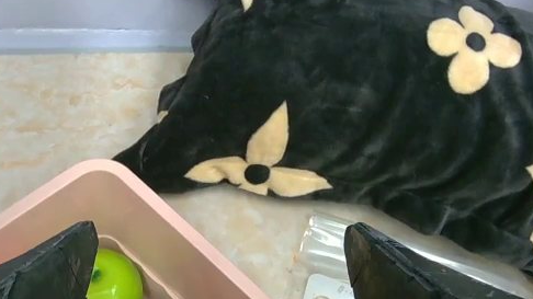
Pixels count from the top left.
lateral offset of the light green apple from the gripper fingers in cm? Format: JSON Positive means right. Answer: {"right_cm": -9.1}
How far must the jaws travel forward to reach the level of the light green apple in cm? Format: JSON Answer: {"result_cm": 7.7}
